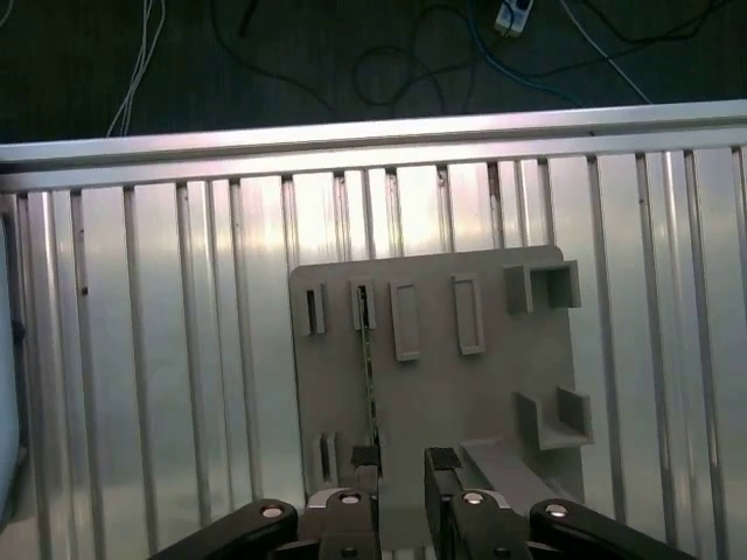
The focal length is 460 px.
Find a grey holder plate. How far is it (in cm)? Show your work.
Location: (470, 331)
Opposite edges: (300, 411), (572, 388)
Span in the image = sqrt((572 - 300)**2 + (411 - 388)**2) = 273 px
Real span ~ 20.5 cm
Depth = focal length * real span / span in the image = 460 * 20.5 / 273 = 34.5 cm
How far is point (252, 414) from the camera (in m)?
0.350
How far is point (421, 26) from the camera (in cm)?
118.1
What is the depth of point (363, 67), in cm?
117.4
